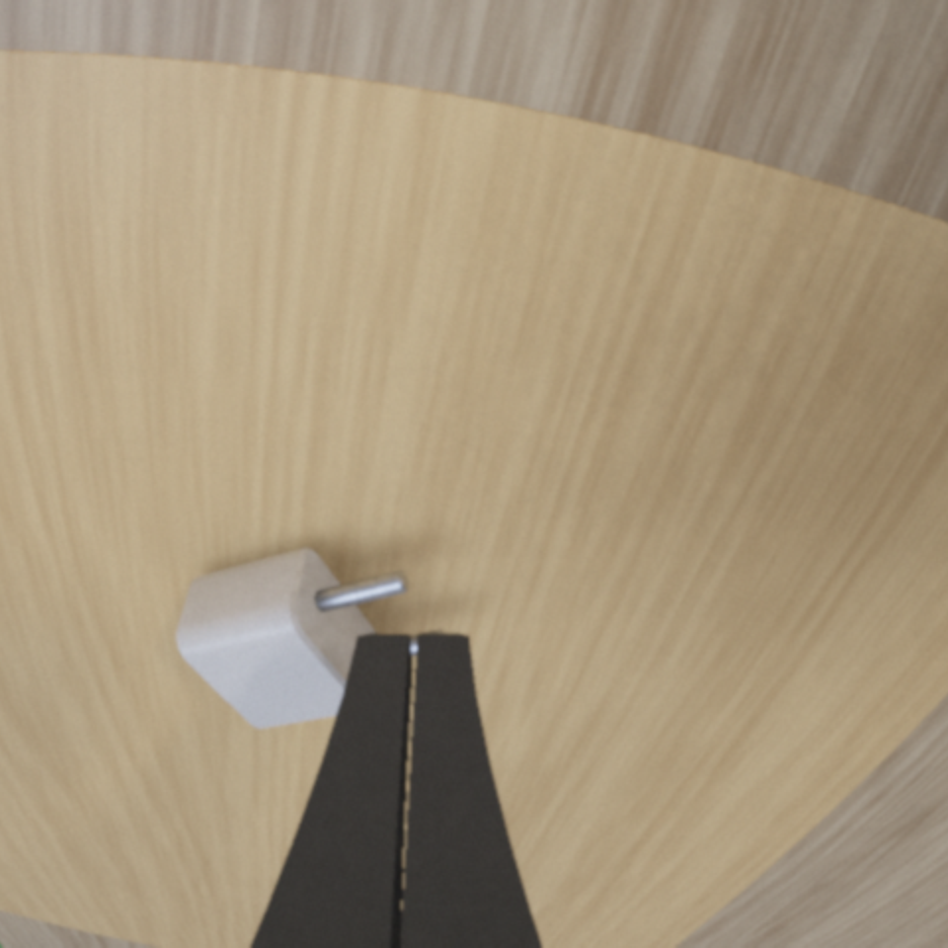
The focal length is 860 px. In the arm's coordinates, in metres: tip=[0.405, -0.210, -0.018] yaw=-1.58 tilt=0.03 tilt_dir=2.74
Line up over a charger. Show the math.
Charger: at (279, 634)
Spot straight below the gripper: (433, 423)
Offset right in the image ≈ -0.030 m
Offset up in the image ≈ -0.032 m
Image right, in the arm's axes = (cos(yaw), sin(yaw)) = (cos(-1.58), sin(-1.58)) = (-0.009, -1.000)
Image up, in the arm's axes = (-sin(yaw), cos(yaw)) = (1.000, -0.009)
Move = offset right × image right + offset up × image up = -0.030 × (-0.009, -1.000) + (-0.032) × (1.000, -0.009) = (-0.032, 0.030) m
New position = tip + move = (0.405, -0.210) + (-0.032, 0.030) = (0.373, -0.180) m
Distance to move = √((-0.032)² + 0.030²) = 0.044 m
Lined up before the move (within 0.02 m)? 0.044 ≥ 0.02, so no
